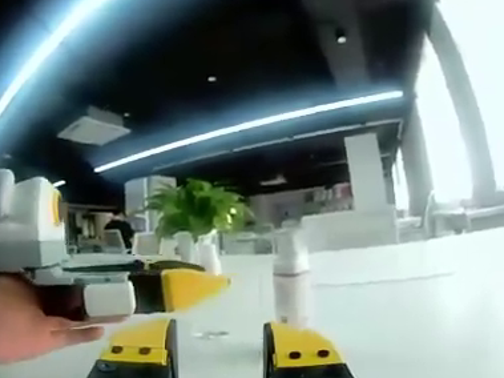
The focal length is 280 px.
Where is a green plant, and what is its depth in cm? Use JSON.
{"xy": [198, 206], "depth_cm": 93.7}
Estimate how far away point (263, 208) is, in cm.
548.2
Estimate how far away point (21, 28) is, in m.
1.78
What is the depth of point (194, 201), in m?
0.94
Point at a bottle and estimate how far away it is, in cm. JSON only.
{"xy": [293, 289], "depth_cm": 24.3}
